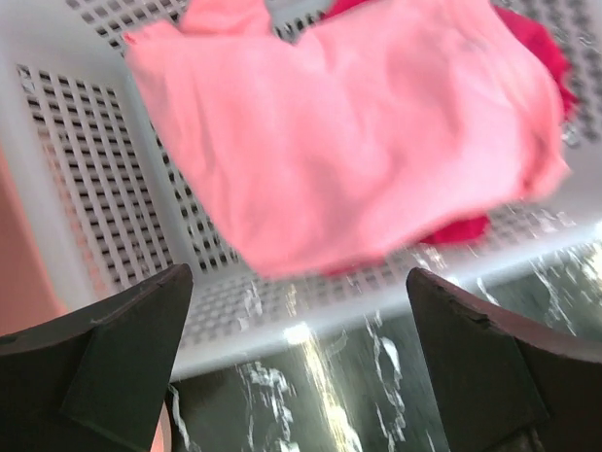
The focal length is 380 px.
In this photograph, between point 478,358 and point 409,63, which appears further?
point 409,63

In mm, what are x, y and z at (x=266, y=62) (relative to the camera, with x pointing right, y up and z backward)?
(-21, 101, -235)

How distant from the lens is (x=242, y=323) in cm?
22.8

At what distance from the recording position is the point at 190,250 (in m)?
0.322

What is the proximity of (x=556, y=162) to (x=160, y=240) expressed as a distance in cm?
27.9

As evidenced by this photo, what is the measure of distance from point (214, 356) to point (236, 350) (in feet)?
0.046

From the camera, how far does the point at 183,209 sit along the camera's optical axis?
0.323 metres

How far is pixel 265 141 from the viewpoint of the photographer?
23.1cm

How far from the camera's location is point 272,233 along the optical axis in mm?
235

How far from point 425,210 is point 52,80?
0.845 ft

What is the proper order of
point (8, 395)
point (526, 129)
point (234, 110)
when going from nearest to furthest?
point (8, 395) < point (526, 129) < point (234, 110)

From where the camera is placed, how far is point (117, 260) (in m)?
0.262

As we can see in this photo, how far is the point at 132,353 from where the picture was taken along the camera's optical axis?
0.326 ft

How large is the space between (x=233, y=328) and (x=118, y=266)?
0.322ft

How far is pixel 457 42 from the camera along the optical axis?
211 mm

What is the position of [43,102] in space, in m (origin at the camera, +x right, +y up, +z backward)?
(-0.167, 0.080, -0.245)

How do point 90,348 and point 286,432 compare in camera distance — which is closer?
point 90,348

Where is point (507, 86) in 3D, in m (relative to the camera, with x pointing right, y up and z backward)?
(0.112, 0.076, -0.204)

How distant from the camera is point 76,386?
75 mm

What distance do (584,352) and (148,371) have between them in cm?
10.6

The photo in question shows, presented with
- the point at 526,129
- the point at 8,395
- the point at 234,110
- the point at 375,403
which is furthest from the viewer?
the point at 375,403

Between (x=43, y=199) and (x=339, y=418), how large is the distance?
27.9cm

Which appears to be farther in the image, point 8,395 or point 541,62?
point 541,62
